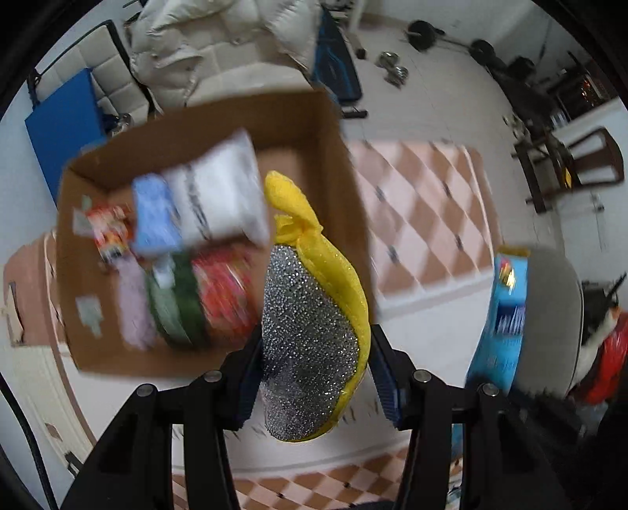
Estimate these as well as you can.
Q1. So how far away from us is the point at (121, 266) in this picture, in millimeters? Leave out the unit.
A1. 231

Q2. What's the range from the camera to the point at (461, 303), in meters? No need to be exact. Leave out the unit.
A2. 0.31

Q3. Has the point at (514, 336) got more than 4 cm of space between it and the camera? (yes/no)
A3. yes

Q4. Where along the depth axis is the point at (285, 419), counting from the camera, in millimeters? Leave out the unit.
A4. 96

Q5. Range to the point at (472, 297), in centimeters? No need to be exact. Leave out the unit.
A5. 32

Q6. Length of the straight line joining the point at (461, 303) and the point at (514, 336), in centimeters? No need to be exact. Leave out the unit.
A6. 25

